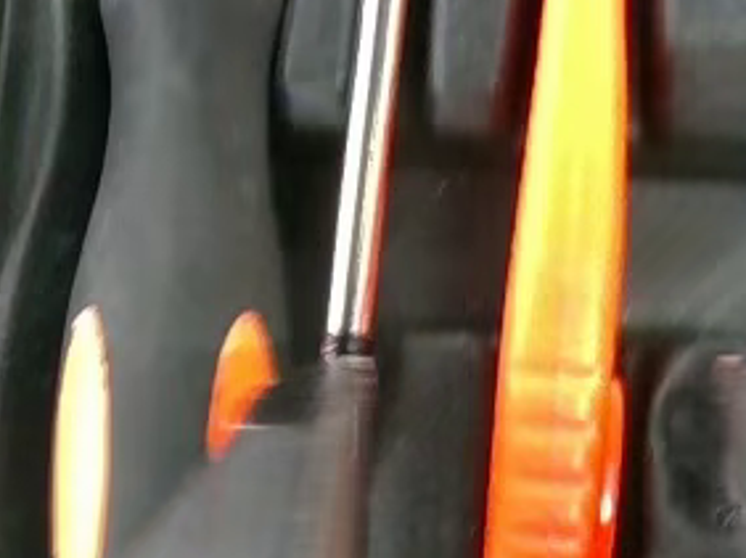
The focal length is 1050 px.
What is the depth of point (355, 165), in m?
0.105
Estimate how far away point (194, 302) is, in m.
0.102
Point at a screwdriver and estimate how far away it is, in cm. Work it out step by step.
Position in the image: (554, 474)
Opposite edges: (509, 285), (619, 293)
Apparent size = √((619 − 509)² + (293 − 285)²) = 110 px
True size ≈ 1.0 cm
Depth = focal length × true size / apparent size = 1050 × 1.0 / 110 = 9.5 cm
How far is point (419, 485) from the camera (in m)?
0.105
